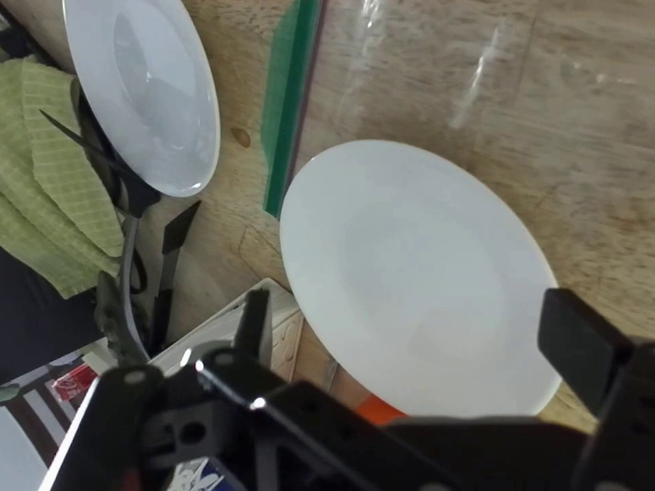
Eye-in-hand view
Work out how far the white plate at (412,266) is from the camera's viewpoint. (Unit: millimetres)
268 millimetres

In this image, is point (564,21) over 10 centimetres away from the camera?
yes

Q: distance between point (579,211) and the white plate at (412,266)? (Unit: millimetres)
90 millimetres

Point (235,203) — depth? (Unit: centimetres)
36.1 centimetres

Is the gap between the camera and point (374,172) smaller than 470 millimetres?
yes

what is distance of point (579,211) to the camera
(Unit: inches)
7.9 inches

